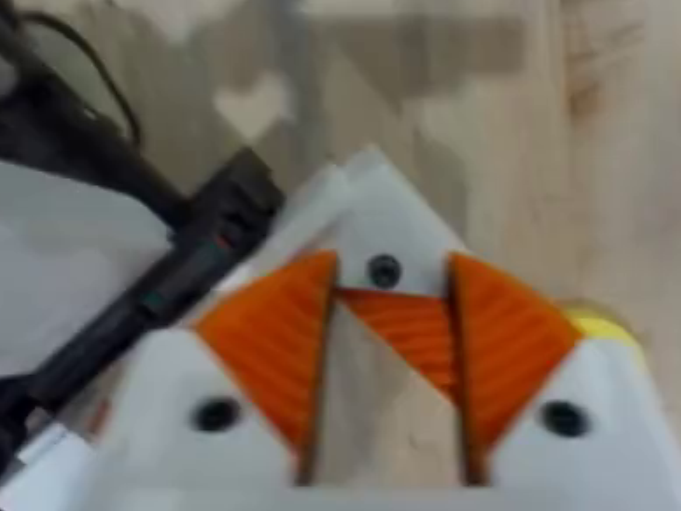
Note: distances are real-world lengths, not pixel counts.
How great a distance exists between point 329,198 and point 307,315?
0.04 m

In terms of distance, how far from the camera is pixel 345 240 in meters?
0.19

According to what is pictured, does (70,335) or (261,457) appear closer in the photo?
(261,457)

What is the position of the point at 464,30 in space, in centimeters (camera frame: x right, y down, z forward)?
(6.9, -12.5, 34.9)

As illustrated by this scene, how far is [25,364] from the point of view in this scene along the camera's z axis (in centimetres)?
17.7

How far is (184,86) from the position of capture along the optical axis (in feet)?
1.17

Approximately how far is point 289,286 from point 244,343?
0.094ft

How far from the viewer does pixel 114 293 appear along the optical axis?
0.18m

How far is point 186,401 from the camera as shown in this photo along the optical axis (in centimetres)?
12.5

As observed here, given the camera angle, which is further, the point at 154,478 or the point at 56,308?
the point at 56,308

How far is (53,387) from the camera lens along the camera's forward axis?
19.1 cm

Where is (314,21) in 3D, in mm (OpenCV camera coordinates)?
(-14, -127, 347)

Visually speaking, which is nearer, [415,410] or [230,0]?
[230,0]

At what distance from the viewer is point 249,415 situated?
12.2 cm

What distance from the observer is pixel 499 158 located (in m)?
0.37

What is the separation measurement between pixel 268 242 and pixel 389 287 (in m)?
0.04

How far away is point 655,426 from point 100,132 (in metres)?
0.16

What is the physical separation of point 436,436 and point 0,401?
0.975 ft

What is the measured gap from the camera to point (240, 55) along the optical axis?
13.83 inches

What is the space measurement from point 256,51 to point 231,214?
0.652ft

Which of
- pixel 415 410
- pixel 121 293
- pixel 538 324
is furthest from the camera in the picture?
pixel 415 410

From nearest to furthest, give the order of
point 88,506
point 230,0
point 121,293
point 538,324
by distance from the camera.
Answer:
point 88,506 < point 538,324 < point 121,293 < point 230,0

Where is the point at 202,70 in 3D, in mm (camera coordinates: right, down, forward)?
(-76, -102, 354)
